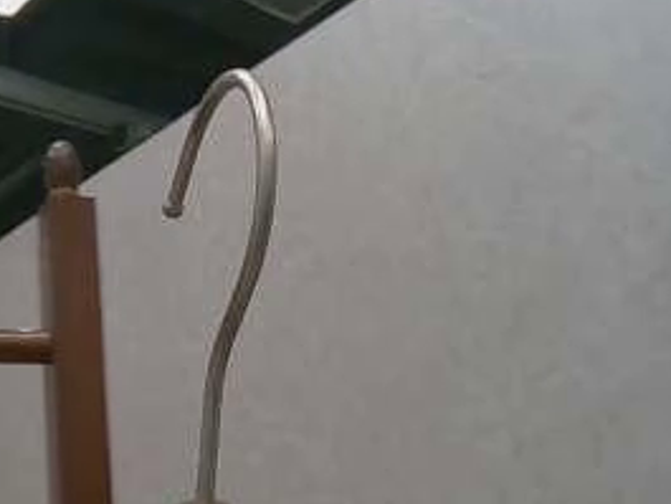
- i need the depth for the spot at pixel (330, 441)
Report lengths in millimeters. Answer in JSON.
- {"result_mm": 1585}
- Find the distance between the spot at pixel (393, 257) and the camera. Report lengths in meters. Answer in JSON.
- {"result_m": 1.579}
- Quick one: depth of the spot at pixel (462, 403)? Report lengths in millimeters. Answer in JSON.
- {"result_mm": 1443}
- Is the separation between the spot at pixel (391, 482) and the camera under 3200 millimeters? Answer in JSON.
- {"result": true}
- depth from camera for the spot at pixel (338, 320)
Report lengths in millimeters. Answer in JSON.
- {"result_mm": 1630}
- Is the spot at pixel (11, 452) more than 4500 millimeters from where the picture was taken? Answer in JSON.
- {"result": false}
